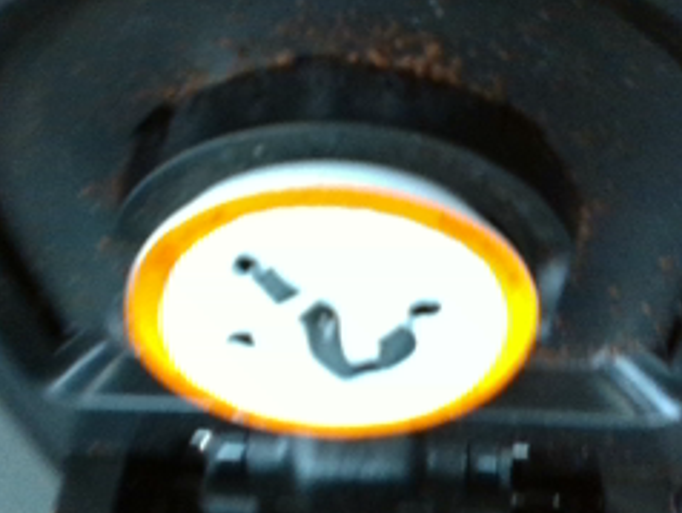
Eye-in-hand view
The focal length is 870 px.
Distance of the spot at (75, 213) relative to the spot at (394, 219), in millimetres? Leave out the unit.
47

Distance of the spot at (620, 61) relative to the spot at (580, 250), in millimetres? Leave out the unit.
33

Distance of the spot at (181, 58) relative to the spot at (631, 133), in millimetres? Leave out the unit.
50

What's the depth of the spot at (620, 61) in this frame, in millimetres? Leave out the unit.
90

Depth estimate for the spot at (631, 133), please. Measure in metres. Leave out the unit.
0.098

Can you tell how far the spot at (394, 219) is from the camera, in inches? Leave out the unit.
3.7

